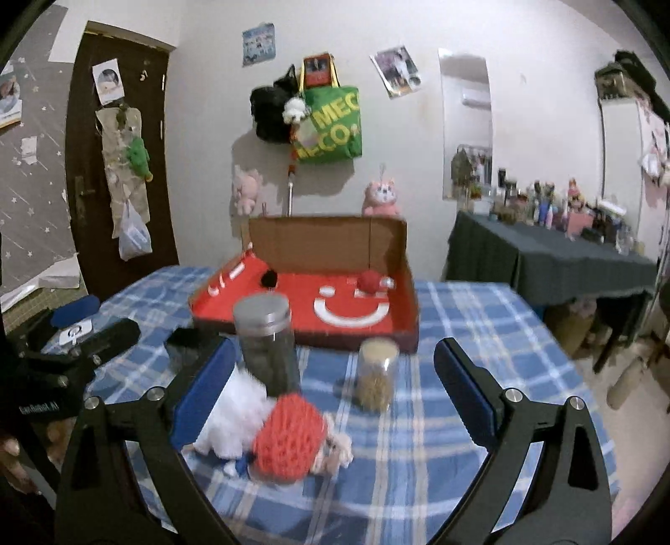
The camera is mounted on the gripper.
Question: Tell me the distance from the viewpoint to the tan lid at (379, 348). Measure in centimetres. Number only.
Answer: 25

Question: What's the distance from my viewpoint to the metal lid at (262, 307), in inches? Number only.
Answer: 9

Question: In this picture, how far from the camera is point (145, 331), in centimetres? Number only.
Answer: 38

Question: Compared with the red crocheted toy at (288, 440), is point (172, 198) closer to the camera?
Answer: Nope.

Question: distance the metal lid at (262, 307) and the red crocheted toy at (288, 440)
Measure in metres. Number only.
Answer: 0.12

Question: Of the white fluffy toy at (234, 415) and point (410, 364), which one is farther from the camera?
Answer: point (410, 364)

